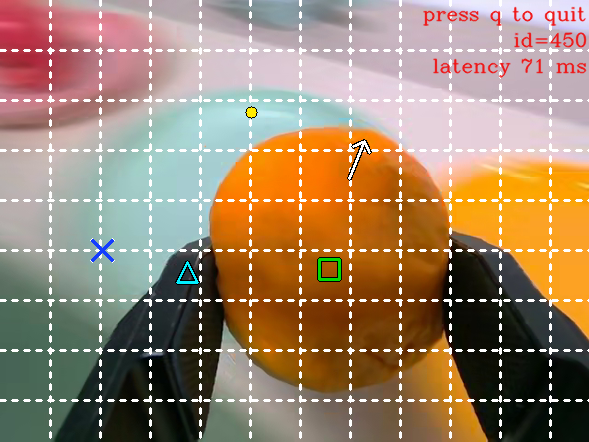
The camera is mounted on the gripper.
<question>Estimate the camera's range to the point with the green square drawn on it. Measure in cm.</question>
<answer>About 7.1 centimetres</answer>
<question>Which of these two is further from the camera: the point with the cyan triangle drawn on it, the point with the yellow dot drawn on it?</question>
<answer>The point with the yellow dot drawn on it</answer>
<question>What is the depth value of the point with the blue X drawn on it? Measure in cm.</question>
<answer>About 19.7 centimetres</answer>
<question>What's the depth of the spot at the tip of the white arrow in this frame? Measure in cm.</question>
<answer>About 8.2 centimetres</answer>
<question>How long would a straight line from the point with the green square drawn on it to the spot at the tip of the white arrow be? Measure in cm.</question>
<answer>About 3.1 centimetres</answer>
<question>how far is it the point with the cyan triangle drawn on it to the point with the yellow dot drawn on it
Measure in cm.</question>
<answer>About 22.0 centimetres</answer>
